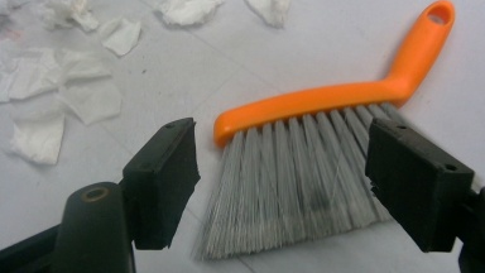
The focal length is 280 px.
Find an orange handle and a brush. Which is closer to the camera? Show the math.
Orange handle: at (327, 99), depth ≈ 15.7 cm
Brush: at (292, 197), depth ≈ 13.5 cm
Depths: 13.5 < 15.7
Answer: brush
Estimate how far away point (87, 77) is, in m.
0.18
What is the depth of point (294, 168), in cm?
14.3
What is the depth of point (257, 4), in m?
0.22
